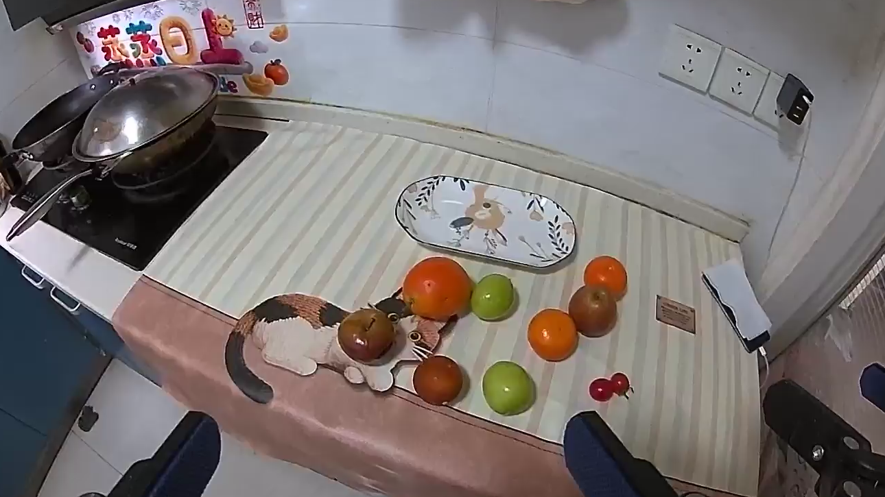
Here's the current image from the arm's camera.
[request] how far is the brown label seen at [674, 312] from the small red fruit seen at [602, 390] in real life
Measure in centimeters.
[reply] about 21.5 cm
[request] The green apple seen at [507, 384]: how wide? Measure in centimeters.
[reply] about 5.7 cm
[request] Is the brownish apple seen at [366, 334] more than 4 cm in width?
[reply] yep
